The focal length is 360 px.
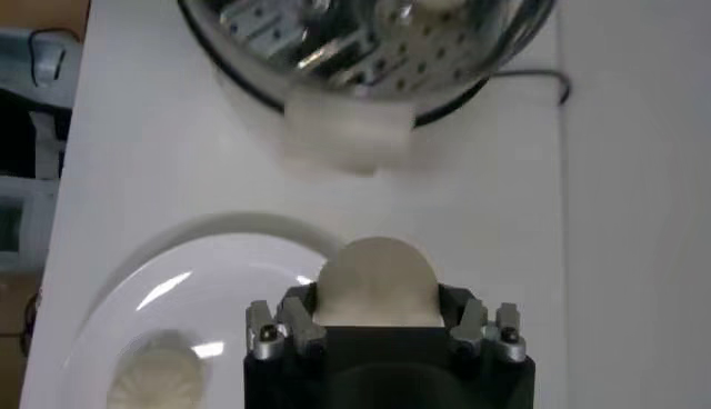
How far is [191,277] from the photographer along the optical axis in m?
0.38

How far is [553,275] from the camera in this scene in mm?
467

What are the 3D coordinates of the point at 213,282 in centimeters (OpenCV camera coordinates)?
(-15.5, 8.1, 38.5)

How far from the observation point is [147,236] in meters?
0.39

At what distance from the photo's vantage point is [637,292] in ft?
1.23

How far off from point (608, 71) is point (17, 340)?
1401 mm

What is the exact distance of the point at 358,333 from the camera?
0.16 metres

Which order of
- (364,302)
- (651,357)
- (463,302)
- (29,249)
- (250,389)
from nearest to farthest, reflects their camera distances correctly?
(250,389) < (463,302) < (364,302) < (651,357) < (29,249)

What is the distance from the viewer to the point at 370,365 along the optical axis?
0.14m

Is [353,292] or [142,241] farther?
[142,241]

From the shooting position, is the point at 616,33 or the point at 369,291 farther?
the point at 616,33

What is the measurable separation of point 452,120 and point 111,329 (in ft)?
1.47

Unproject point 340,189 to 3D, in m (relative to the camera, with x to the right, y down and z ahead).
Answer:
(-0.023, -0.020, 0.433)

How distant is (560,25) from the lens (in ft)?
1.71

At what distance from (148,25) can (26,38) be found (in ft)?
2.46

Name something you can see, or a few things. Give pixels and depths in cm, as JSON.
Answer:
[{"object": "baozi", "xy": [376, 280], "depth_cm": 22.1}]

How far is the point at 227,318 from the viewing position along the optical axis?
0.39 m

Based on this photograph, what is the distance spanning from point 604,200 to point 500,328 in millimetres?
353
